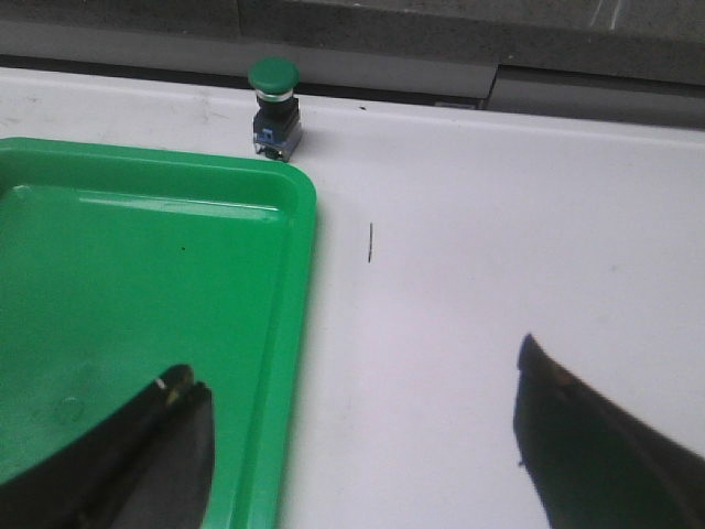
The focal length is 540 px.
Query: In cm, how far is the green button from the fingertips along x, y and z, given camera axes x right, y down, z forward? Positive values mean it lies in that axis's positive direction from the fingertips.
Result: (-6.0, -16.1, 28.6)
